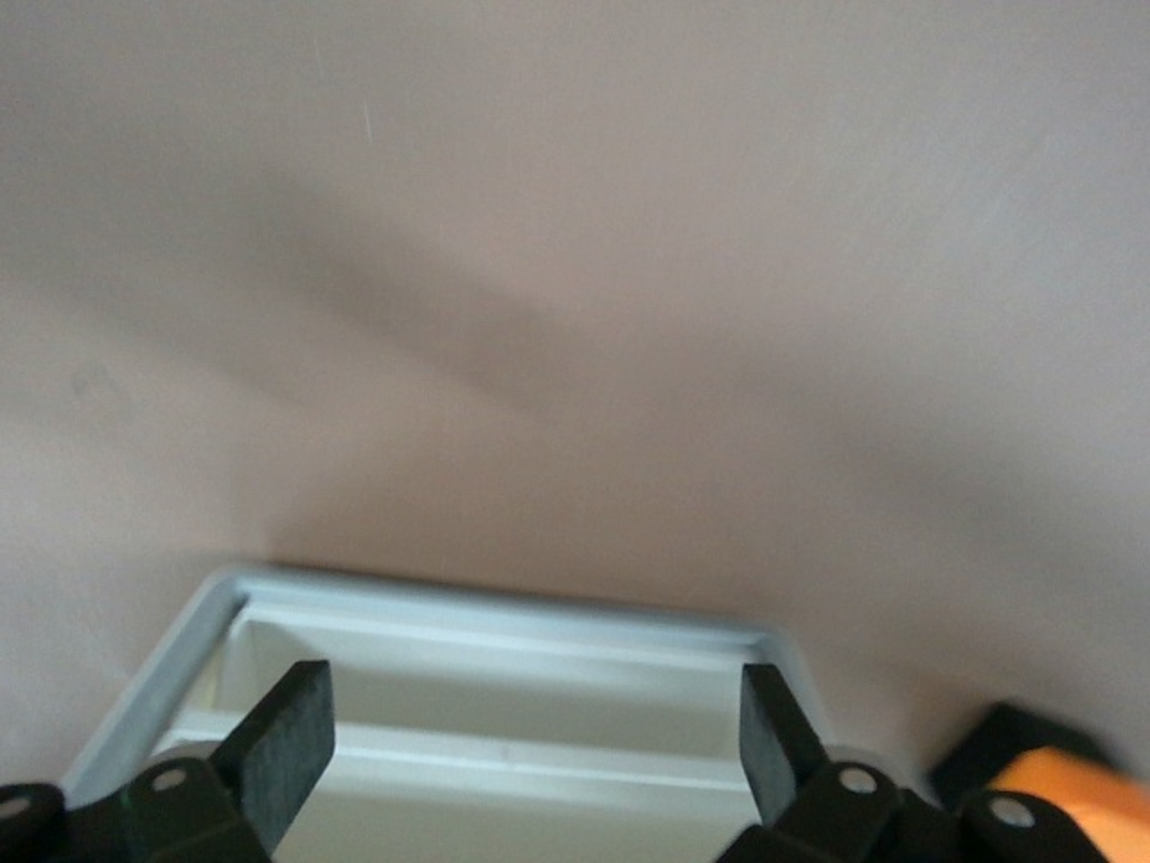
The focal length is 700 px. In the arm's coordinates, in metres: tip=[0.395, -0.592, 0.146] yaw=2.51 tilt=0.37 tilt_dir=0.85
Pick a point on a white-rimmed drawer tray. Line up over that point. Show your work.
White-rimmed drawer tray: pixel (504, 693)
Where the gripper would land: (566, 422)
Offset right in the picture ≈ -0.035 m
Offset up in the picture ≈ -0.142 m
Picture right, in the arm's axes = (cos(yaw), sin(yaw)) = (cos(2.51), sin(2.51)) = (-0.807, 0.590)
Picture up, in the arm's axes = (-sin(yaw), cos(yaw)) = (-0.590, -0.807)
Move = offset right × picture right + offset up × picture up = -0.035 × (-0.807, 0.590) + (-0.142) × (-0.590, -0.807) = (0.112, 0.094) m
New position = tip + move = (0.395, -0.592) + (0.112, 0.094) = (0.507, -0.498) m
Length of the move = √(0.112² + 0.094²) = 0.146 m
Lined up before moving (within 0.02 m)? 0.146 ≥ 0.02, so no
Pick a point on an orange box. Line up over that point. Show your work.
Orange box: pixel (1079, 799)
Where the gripper would land: (566, 422)
Offset right in the picture ≈ 0.242 m
Offset up in the picture ≈ -0.178 m
Picture right, in the arm's axes = (cos(yaw), sin(yaw)) = (cos(2.51), sin(2.51)) = (-0.807, 0.590)
Picture up, in the arm's axes = (-sin(yaw), cos(yaw)) = (-0.590, -0.807)
Move = offset right × picture right + offset up × picture up = 0.242 × (-0.807, 0.590) + (-0.178) × (-0.590, -0.807) = (-0.090, 0.286) m
New position = tip + move = (0.395, -0.592) + (-0.090, 0.286) = (0.305, -0.306) m
Length of the move = √((-0.090)² + 0.286²) = 0.300 m
Lined up before moving (within 0.02 m)? 0.300 ≥ 0.02, so no
